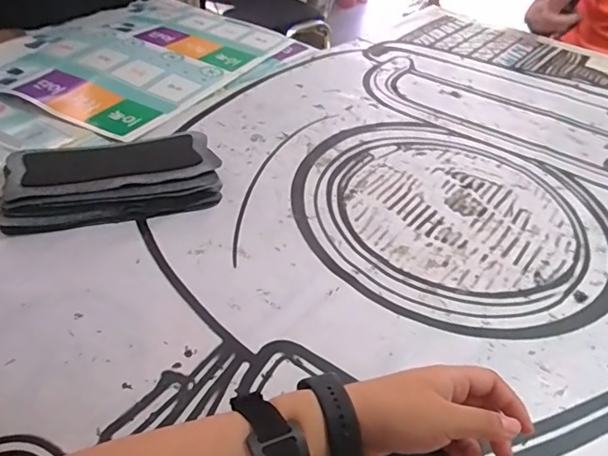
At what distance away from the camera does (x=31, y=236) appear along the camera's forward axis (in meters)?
0.513

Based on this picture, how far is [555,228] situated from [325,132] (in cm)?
31.8

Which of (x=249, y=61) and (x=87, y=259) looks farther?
(x=249, y=61)

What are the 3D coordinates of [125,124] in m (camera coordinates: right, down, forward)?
(-0.247, -0.142, 0.682)

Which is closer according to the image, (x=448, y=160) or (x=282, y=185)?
(x=282, y=185)

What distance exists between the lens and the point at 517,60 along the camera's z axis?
3.300 feet

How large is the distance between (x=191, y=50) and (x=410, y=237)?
0.552 metres

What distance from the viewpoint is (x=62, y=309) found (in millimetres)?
433

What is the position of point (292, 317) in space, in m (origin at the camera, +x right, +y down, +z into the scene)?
(-0.011, 0.084, 0.449)

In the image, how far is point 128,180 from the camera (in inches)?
21.12

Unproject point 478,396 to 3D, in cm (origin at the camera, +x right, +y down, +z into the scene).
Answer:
(12.1, 11.8, 34.1)

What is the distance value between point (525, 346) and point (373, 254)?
0.169 metres

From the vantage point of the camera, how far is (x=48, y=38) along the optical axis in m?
0.888

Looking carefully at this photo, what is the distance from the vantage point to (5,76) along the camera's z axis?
0.760 metres

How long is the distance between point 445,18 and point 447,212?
2.340 ft

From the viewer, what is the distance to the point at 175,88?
2.492 ft

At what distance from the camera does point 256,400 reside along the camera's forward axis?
314mm

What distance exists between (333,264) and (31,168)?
35.4 centimetres

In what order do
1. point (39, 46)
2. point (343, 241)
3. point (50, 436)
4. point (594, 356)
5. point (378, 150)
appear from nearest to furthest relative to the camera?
point (50, 436)
point (594, 356)
point (343, 241)
point (378, 150)
point (39, 46)

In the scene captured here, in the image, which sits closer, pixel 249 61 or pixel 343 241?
pixel 343 241

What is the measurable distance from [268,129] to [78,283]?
0.356 m

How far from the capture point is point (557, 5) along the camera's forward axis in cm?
105.7

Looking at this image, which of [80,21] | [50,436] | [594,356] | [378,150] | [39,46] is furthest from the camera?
[80,21]
